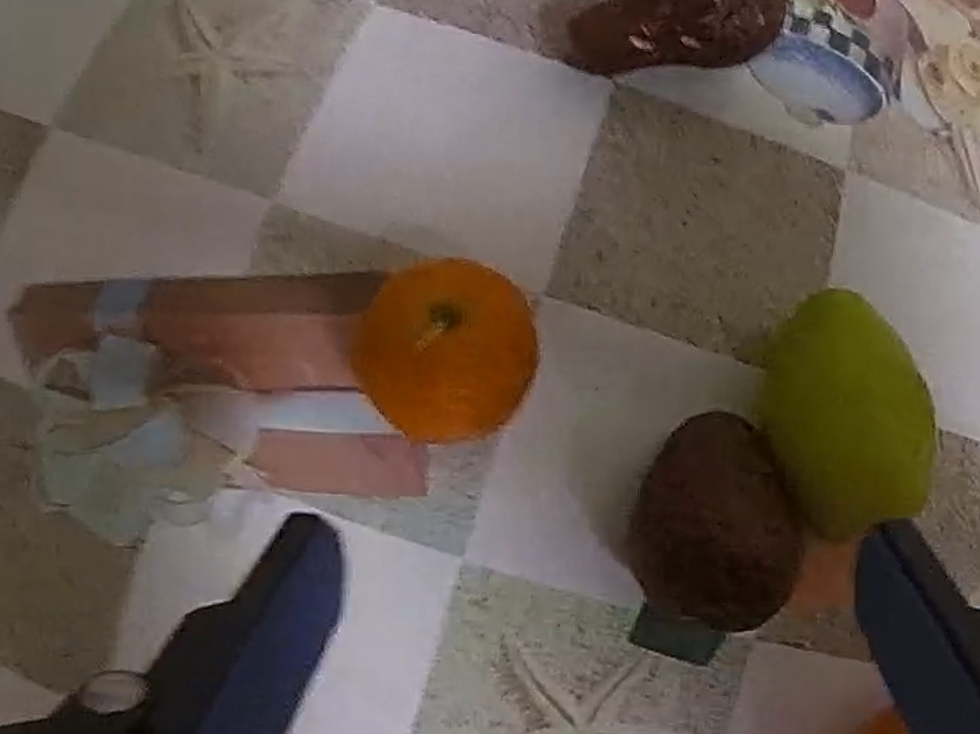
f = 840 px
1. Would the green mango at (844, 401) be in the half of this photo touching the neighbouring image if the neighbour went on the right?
yes
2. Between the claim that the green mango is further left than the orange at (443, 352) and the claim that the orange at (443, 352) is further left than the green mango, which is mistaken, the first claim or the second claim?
the first claim
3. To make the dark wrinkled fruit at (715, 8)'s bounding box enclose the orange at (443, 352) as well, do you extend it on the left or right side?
left
